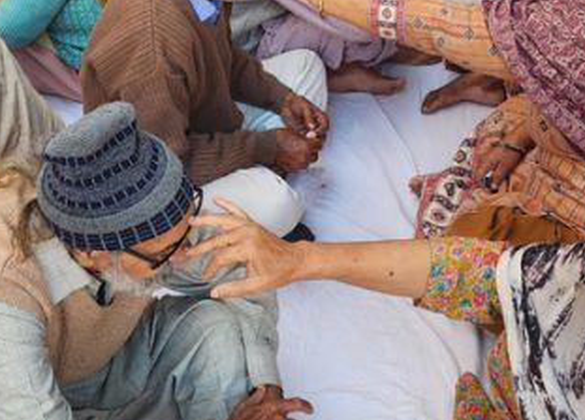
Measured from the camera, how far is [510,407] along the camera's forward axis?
1.85m

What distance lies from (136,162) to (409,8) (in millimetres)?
1147

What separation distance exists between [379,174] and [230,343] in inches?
48.2

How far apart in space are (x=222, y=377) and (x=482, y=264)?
592 mm

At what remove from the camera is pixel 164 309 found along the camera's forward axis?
1.88m

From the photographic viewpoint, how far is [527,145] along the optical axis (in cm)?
253

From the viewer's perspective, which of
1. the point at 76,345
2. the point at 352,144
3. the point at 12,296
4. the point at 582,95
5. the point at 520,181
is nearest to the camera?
the point at 12,296

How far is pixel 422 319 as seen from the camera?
2338 millimetres

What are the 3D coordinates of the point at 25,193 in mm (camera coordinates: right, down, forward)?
(-470, -31, 1435)

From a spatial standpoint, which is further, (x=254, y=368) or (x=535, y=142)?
(x=535, y=142)

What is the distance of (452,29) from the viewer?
2.18 m

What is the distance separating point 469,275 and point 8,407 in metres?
0.89

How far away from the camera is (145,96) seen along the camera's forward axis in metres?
2.08

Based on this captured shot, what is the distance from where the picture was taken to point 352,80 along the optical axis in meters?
3.16

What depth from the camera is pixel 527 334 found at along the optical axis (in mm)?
1551

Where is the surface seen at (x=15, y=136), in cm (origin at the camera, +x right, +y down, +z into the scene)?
(-76, -20, 223)

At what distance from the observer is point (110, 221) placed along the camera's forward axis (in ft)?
4.36

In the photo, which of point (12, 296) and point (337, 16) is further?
point (337, 16)

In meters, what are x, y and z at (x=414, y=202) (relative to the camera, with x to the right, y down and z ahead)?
(0.41, -0.03, 2.76)

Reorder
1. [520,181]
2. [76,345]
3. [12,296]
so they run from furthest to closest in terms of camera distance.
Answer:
1. [520,181]
2. [76,345]
3. [12,296]

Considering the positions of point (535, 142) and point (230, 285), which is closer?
point (230, 285)

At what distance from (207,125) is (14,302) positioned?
1197 mm

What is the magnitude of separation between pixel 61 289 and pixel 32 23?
1.61 metres
